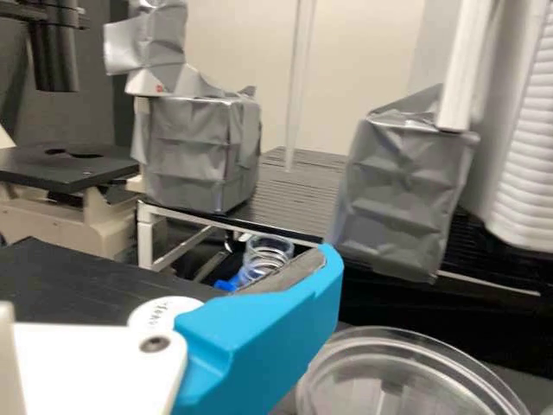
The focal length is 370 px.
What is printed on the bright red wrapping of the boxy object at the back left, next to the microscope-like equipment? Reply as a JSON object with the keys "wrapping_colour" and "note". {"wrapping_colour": "grey", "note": "The wrapping is silvery grey, not bright red, and I can't make out any printing on its main body."}
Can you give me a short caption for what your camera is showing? Gripper in a lab-like workspace
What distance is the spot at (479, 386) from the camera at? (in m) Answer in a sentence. It's roughly 0.178 metres from the lens.
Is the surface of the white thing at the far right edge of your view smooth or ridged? It is ridged, with many folds running across it.
